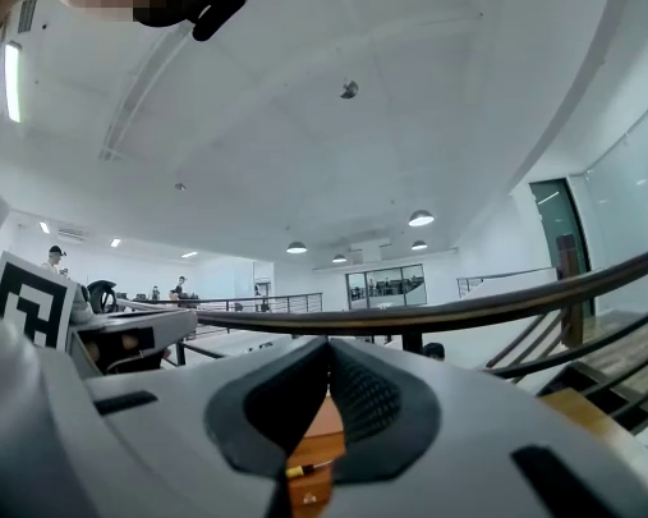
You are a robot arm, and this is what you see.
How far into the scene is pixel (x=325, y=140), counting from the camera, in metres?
Approx. 2.653 metres
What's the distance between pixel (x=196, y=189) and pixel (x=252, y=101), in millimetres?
Approx. 2302 millimetres
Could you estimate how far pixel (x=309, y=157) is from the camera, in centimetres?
Approx. 300.5 centimetres
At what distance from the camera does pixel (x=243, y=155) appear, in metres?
Approx. 2.804 metres
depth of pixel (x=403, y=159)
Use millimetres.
Approx. 2995 millimetres
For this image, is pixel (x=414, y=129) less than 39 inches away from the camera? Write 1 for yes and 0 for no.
0
